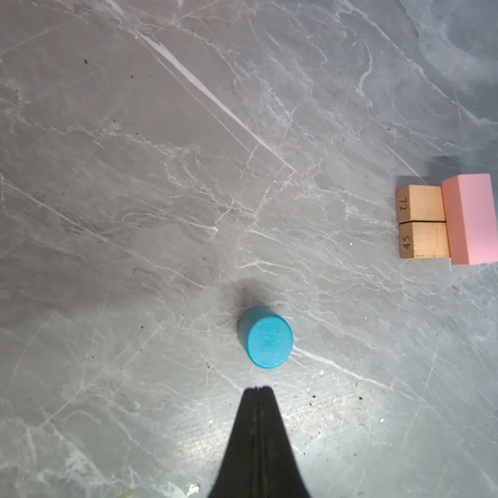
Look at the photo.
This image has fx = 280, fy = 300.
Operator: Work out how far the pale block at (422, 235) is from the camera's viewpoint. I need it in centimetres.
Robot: 20.5
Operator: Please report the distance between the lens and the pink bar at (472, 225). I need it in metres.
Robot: 0.196
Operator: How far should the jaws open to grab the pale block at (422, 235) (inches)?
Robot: 1.0
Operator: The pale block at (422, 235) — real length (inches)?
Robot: 1.4
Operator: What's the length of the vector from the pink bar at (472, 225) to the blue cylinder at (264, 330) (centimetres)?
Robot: 16.2
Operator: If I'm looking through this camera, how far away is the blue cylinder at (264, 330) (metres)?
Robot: 0.160
